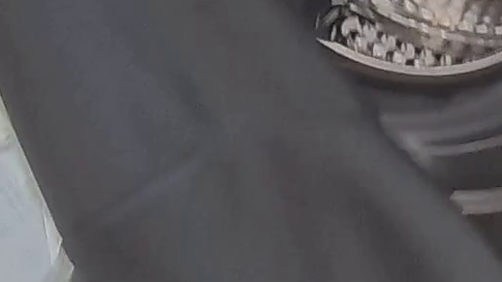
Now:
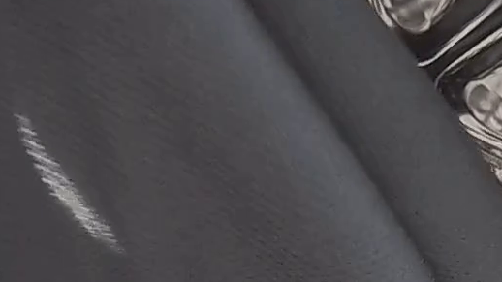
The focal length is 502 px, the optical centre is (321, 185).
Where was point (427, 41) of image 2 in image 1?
out of view
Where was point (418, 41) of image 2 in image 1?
out of view
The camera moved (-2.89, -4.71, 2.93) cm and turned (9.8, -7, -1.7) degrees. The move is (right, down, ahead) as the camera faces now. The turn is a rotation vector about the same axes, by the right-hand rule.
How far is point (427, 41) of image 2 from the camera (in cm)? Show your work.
Same point in image 1: out of view, so can't triangulate
Depth by eye ~ 61.0 cm
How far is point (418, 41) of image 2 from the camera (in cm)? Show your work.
Same point in image 1: out of view, so can't triangulate
Depth by eye ~ 61.6 cm
